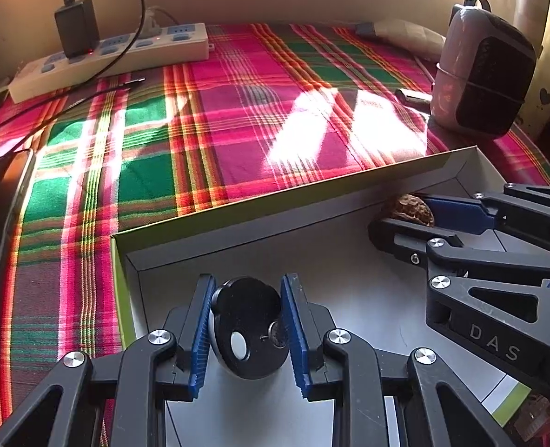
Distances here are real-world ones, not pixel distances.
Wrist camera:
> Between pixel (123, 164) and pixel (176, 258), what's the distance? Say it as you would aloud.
nine centimetres
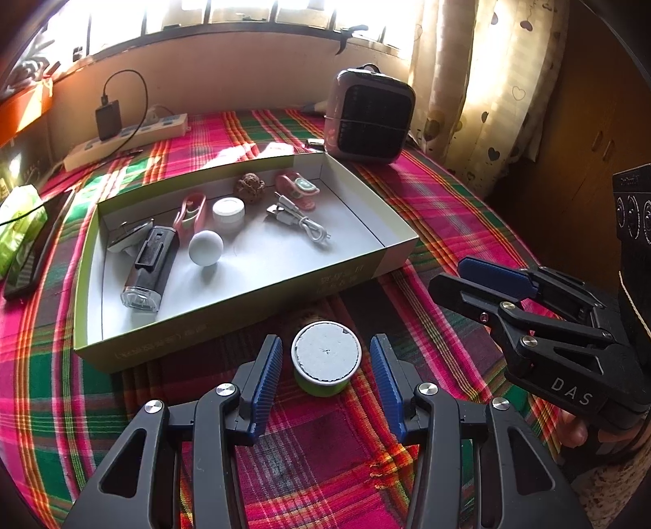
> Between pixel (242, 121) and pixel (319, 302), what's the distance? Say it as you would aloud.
forty-two centimetres
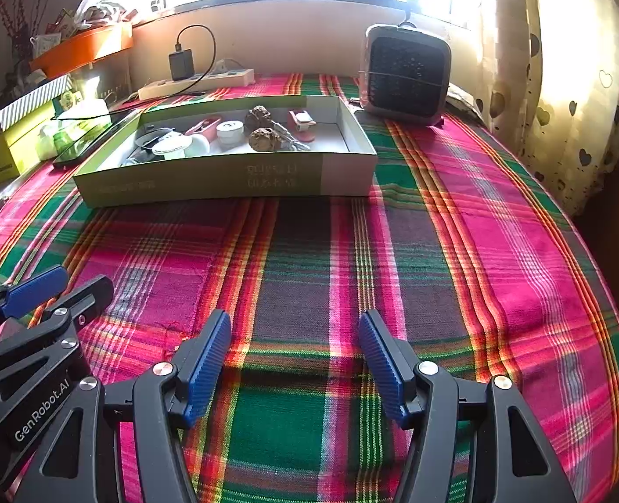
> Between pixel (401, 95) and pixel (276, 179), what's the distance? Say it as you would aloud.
twenty-three centimetres
